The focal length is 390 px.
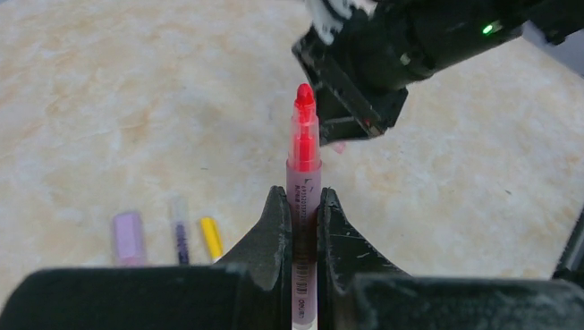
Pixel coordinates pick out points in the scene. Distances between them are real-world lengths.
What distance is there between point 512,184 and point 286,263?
18.81 inches

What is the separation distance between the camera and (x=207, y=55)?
49.2cm

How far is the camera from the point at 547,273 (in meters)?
0.425

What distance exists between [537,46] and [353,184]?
1.388 feet

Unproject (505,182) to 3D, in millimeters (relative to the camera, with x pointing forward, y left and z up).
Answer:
(472, -267, -22)

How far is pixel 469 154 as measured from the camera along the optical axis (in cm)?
48.3

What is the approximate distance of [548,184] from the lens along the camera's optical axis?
1.572 ft

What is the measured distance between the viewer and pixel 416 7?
23.0 cm

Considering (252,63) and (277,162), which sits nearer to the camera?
(277,162)

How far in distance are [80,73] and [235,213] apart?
0.249 metres

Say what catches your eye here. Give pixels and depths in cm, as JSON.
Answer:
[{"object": "lilac cap", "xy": [128, 239], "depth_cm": 36.4}, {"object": "pinkish-red pen", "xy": [303, 144], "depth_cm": 11.0}]

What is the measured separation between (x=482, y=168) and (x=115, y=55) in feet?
1.559

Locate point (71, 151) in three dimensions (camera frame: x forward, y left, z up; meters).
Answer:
(0.409, 0.230, 0.014)

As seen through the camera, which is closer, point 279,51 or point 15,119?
point 15,119

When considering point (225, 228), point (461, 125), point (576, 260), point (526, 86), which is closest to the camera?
point (225, 228)

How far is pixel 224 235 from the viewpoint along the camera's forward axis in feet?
1.289

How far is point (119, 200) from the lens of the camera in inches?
15.50

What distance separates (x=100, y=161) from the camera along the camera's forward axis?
40.9 cm
